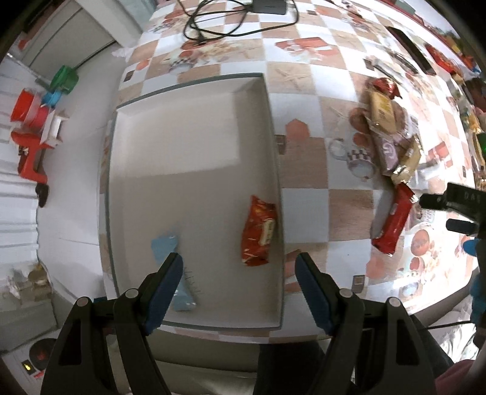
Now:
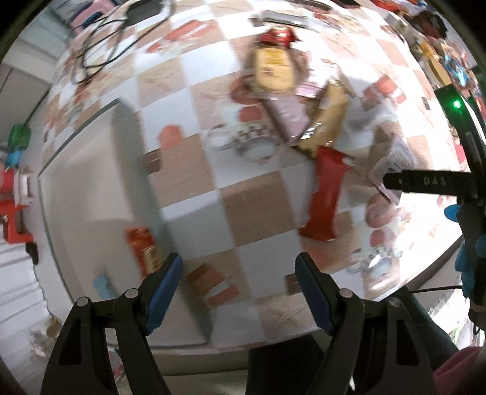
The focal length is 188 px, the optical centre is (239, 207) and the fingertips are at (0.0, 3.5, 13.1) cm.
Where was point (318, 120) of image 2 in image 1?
[403, 163]
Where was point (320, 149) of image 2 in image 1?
[399, 184]
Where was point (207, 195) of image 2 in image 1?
[320, 191]
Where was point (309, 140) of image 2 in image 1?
[396, 176]
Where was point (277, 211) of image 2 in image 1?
[363, 221]
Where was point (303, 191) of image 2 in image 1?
[383, 212]
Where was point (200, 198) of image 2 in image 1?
[313, 191]
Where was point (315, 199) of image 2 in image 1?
[390, 220]
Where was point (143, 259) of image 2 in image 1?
[259, 229]
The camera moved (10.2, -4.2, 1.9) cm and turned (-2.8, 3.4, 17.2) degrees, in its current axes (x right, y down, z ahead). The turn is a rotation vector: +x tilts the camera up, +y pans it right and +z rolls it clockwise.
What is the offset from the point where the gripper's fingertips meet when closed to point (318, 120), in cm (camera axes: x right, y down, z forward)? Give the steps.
In image 1: (403, 163)
Lens distortion: too large to triangulate
Depth by eye ≈ 15.9 cm
Right of the camera ≈ 7.9 cm
Down from the camera ≈ -8.6 cm
Offset = (right, down, depth) − fingertips = (7.9, -8.6, 15.9) − (0.0, 3.5, 13.1) = (7.9, -12.1, 2.8) cm
Between the fingers? no
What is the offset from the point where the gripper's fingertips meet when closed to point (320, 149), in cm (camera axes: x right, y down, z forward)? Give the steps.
In image 1: (399, 184)
Lens distortion: too large to triangulate
Depth by eye ≈ 16.5 cm
Right of the camera ≈ 7.9 cm
Down from the camera ≈ -5.6 cm
Offset = (right, down, depth) − fingertips = (7.9, -5.6, 16.5) − (0.0, 3.5, 13.1) = (7.9, -9.1, 3.4) cm
Between the fingers? no
